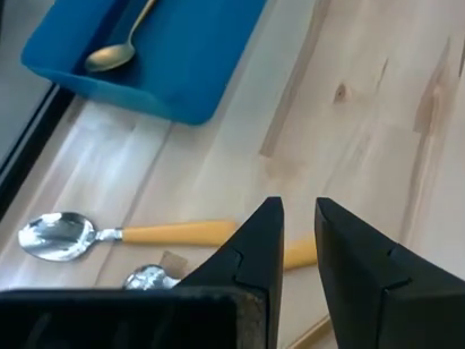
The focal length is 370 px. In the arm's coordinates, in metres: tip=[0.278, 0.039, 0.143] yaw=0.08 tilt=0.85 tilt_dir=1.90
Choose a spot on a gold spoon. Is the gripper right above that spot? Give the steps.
Gold spoon: at (112, 54)
Going straight down, the gripper lands at: (345, 278)
Error right in the image ≈ -0.204 m
Error up in the image ≈ 0.213 m
Image right, in the arm's axes = (cos(yaw), sin(yaw)) = (cos(0.08), sin(0.08)) = (0.997, 0.080)
Image up, in the arm's axes = (-sin(yaw), cos(yaw)) = (-0.080, 0.997)
Move = error right × image right + error up × image up = -0.204 × (0.997, 0.080) + 0.213 × (-0.080, 0.997) = (-0.220, 0.196) m
Goal = tip + move = (0.278, 0.039) + (-0.220, 0.196) = (0.058, 0.235) m
Length of the move = √((-0.220)² + 0.196²) = 0.295 m
Lined up (within 0.02 m)? 0.295 ≥ 0.02, so no
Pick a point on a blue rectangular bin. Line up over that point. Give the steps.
Blue rectangular bin: at (188, 70)
Going straight down, the gripper lands at: (345, 278)
Error right in the image ≈ -0.096 m
Error up in the image ≈ 0.142 m
Image right, in the arm's axes = (cos(yaw), sin(yaw)) = (cos(0.08), sin(0.08)) = (0.997, 0.080)
Image up, in the arm's axes = (-sin(yaw), cos(yaw)) = (-0.080, 0.997)
Move = error right × image right + error up × image up = -0.096 × (0.997, 0.080) + 0.142 × (-0.080, 0.997) = (-0.107, 0.134) m
Goal = tip + move = (0.278, 0.039) + (-0.107, 0.134) = (0.171, 0.173) m
Length of the move = √((-0.107)² + 0.134²) = 0.171 m
Already lined up (within 0.02 m)? 0.171 ≥ 0.02, so no
